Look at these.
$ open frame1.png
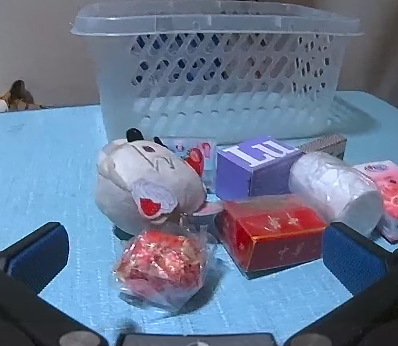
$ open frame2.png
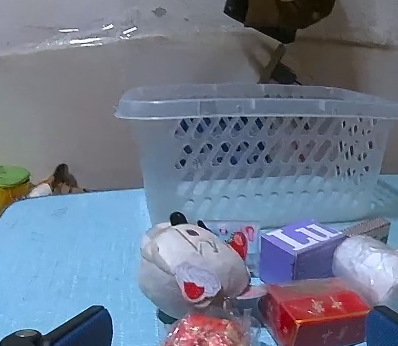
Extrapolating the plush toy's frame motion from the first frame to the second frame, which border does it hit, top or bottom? bottom
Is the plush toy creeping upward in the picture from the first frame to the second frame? no
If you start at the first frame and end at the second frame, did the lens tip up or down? up
